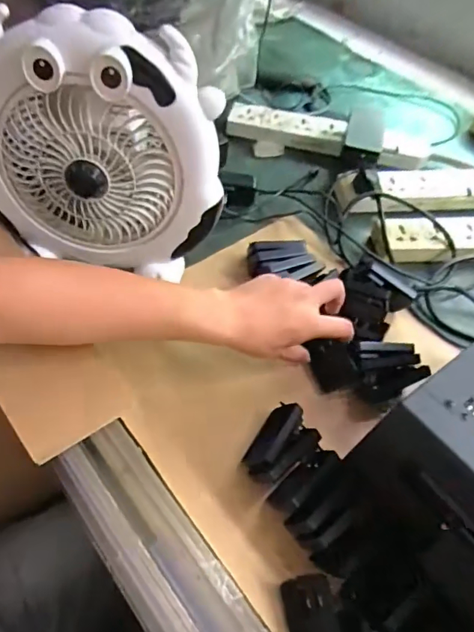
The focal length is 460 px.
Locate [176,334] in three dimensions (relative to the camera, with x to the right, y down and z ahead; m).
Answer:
(-0.058, 0.018, 0.423)

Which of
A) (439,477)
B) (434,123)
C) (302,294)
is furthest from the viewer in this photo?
(434,123)

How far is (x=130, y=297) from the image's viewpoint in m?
0.398

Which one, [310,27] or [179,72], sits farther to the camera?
[310,27]

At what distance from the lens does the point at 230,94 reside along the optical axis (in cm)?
74.2

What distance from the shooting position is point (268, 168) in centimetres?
73.9

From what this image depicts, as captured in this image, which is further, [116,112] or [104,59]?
[116,112]

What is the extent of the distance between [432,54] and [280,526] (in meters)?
0.951

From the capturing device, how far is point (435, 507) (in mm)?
365

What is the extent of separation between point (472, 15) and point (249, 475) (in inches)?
35.86

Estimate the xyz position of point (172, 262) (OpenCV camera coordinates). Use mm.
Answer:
(-79, -63, 546)

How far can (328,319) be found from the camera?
467mm

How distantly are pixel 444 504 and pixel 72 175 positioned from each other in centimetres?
43.1

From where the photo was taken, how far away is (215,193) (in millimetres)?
476

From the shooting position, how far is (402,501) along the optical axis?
0.372m

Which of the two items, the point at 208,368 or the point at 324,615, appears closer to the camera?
the point at 324,615

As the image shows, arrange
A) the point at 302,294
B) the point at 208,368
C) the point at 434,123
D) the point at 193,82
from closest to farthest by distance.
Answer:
the point at 193,82, the point at 302,294, the point at 208,368, the point at 434,123

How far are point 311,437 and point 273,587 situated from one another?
0.133m

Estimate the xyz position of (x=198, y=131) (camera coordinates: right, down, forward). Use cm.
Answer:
(-3.8, -16.6, 42.4)

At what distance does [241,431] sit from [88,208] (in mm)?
281

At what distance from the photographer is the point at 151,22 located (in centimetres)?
55.6

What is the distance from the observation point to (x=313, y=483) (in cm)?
42.3

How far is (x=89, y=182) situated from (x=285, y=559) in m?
0.396
